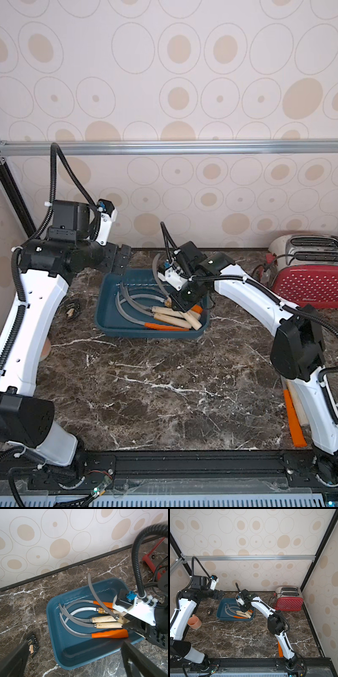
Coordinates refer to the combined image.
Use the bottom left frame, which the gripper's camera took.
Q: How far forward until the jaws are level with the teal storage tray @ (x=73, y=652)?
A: ~0.169 meters
